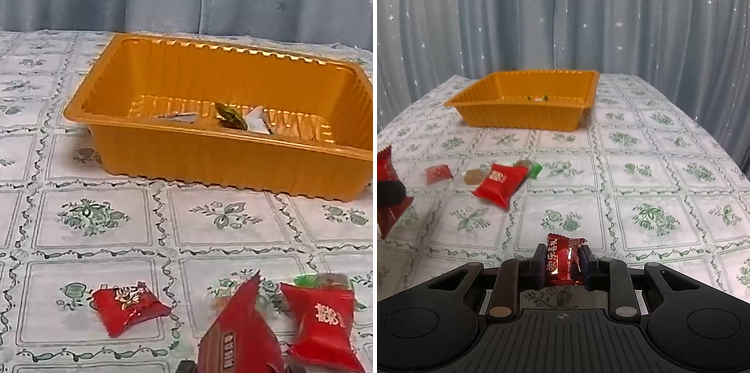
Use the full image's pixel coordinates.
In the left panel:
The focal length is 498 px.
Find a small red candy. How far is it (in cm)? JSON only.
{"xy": [128, 308], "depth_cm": 27.3}
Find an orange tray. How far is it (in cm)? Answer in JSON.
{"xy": [237, 165], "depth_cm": 38.7}
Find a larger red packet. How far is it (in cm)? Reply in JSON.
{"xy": [324, 327], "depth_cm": 26.7}
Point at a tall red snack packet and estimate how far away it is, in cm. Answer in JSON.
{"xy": [237, 357], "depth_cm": 13.6}
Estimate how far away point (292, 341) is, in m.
0.29
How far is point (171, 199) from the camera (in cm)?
38.7
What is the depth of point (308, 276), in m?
0.33
